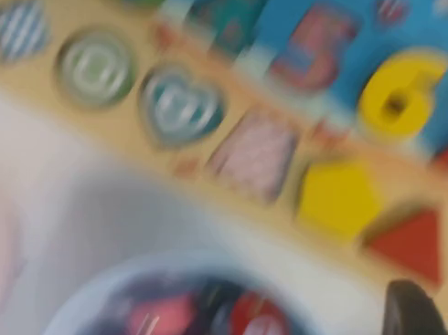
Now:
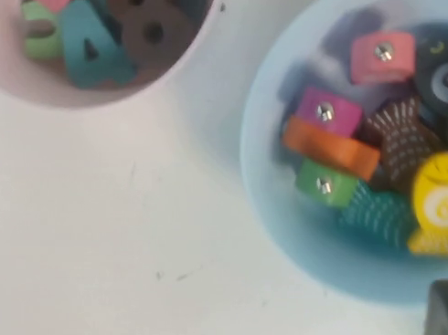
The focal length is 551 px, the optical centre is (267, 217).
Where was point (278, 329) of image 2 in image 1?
out of view
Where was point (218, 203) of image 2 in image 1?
out of view
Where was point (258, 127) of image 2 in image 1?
out of view
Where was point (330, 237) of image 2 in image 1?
out of view
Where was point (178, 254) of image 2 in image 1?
out of view
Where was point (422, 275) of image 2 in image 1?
out of view
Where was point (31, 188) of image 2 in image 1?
out of view
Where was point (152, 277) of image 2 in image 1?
out of view
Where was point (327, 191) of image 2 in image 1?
out of view
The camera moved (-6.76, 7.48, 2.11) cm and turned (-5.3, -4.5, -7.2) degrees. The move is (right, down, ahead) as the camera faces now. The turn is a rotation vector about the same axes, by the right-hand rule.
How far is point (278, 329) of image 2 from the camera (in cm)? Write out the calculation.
In image 1: out of view, so can't triangulate
Depth: about 26.5 cm
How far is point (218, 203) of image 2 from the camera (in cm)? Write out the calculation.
In image 1: out of view, so can't triangulate
Depth: about 26.1 cm
